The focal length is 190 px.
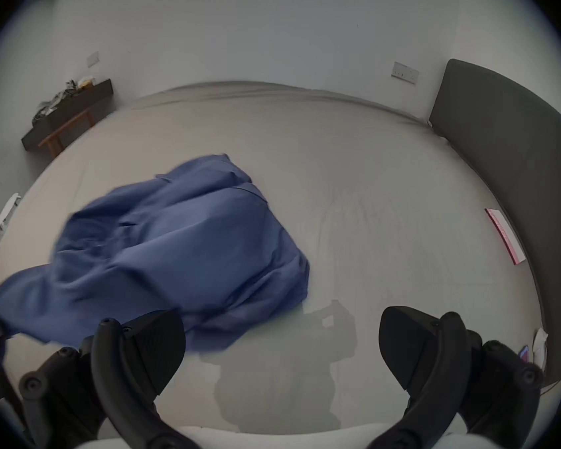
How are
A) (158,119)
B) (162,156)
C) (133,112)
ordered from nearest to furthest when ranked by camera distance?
(162,156)
(158,119)
(133,112)

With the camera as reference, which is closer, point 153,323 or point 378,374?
point 153,323

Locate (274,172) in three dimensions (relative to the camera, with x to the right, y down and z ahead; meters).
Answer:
(-0.010, -0.095, 0.336)

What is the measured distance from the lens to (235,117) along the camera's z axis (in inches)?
20.27

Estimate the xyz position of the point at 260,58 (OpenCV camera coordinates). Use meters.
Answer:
(-0.106, -0.909, 0.770)

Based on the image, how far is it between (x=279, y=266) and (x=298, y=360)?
0.098 meters

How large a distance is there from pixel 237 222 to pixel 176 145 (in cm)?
35.6

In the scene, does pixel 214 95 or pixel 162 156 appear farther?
pixel 214 95

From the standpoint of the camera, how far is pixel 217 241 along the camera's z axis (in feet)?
0.535

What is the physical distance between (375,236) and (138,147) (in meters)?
0.591

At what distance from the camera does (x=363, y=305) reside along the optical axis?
19.3 centimetres

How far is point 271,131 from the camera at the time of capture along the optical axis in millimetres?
452

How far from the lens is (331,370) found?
14.7cm

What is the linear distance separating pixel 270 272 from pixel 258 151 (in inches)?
11.31

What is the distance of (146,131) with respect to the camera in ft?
1.526

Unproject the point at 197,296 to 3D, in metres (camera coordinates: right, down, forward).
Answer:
(-0.070, 0.061, 0.142)

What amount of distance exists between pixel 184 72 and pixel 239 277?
129.5 centimetres

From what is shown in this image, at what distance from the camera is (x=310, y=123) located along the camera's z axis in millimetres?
512

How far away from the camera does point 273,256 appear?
0.625 feet

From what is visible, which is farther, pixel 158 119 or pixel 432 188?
pixel 158 119

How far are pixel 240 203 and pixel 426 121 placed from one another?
1.358m

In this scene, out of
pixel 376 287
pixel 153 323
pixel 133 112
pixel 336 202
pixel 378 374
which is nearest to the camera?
pixel 153 323

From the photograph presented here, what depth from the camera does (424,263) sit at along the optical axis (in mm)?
232
